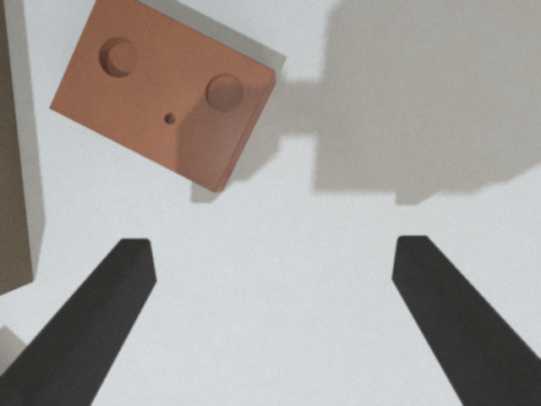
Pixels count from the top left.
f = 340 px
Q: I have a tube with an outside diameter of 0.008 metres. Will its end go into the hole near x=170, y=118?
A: nope
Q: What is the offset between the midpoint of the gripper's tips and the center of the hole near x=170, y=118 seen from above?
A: 0.062 metres
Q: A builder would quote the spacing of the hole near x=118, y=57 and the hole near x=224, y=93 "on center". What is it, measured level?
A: 0.042 metres
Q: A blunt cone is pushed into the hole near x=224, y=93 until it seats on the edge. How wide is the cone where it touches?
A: 0.014 metres
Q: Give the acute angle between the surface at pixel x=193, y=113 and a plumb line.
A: 90 degrees
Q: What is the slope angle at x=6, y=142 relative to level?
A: 90 degrees
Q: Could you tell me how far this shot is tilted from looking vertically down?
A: 5 degrees
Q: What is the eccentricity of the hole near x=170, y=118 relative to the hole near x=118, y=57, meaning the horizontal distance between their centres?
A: 0.029 metres
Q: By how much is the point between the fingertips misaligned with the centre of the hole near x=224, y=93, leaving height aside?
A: 0.060 metres
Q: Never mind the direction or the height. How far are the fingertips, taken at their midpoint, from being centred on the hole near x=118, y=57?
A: 0.091 metres
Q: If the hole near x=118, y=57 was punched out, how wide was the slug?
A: 0.015 metres
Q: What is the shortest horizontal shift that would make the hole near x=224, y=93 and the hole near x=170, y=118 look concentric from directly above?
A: 0.022 metres
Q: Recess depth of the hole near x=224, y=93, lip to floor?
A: 0.004 metres
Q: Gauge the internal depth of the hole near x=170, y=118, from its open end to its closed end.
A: 0.005 metres
